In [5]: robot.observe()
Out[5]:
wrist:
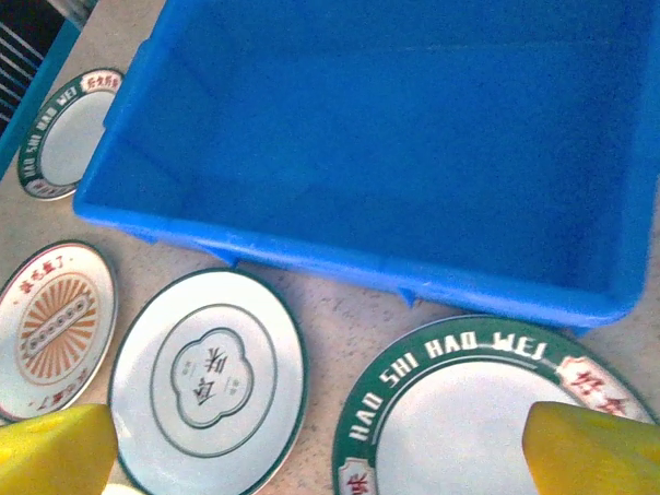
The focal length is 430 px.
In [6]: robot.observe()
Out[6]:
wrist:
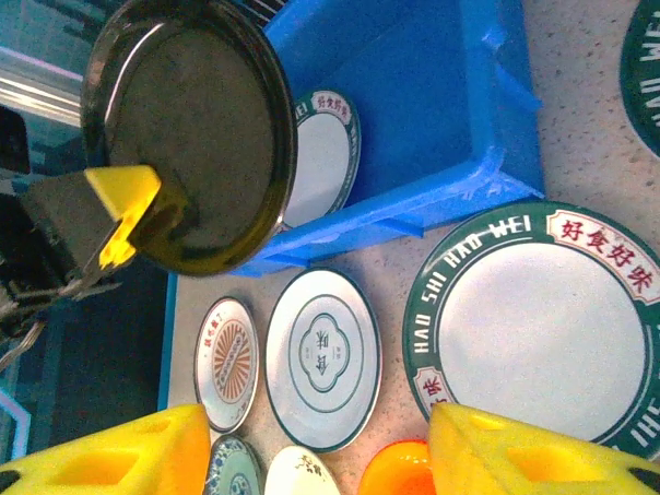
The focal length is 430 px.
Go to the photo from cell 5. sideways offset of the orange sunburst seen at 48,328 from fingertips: left by 26 cm
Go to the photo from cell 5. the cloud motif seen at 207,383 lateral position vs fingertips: left by 8 cm
